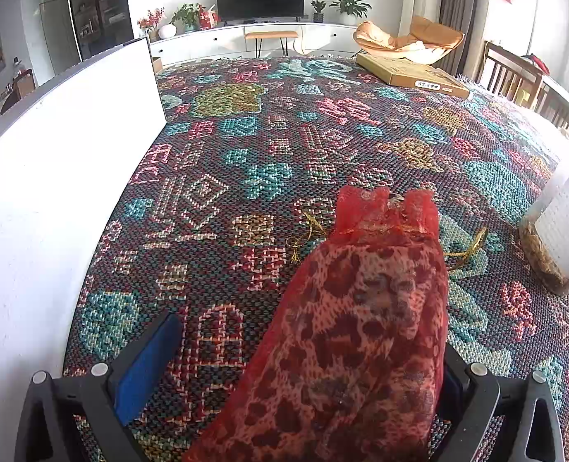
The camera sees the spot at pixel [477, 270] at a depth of 12.4 cm.
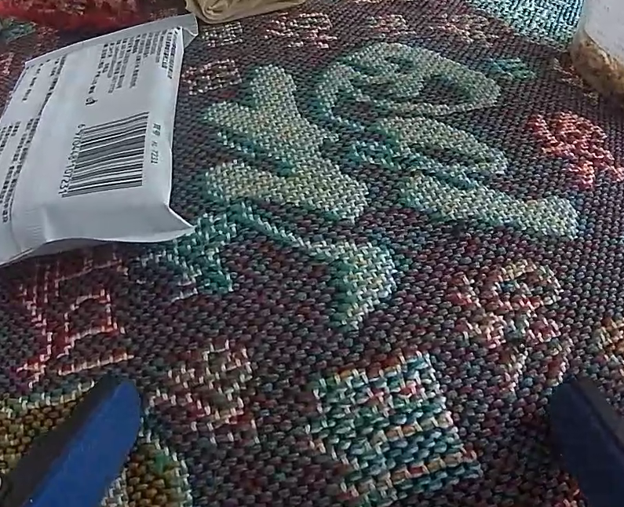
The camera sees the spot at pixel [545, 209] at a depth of 14.5 cm.
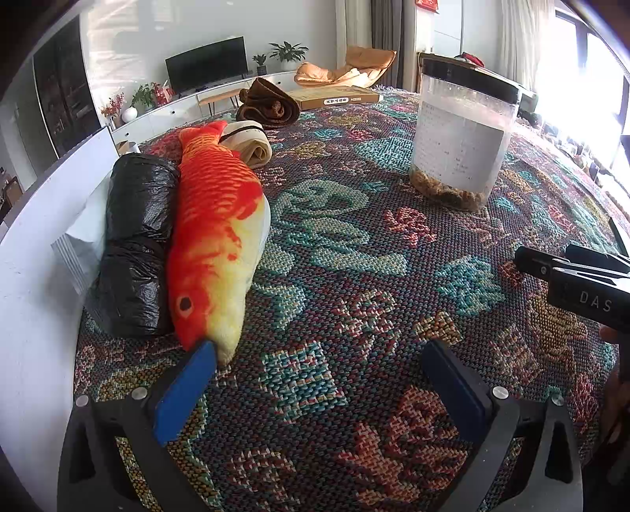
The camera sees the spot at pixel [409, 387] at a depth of 9.9 cm.
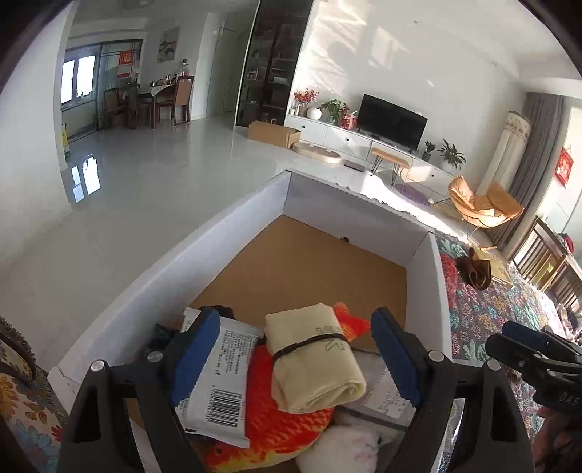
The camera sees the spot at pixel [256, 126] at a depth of 253.9 cm.
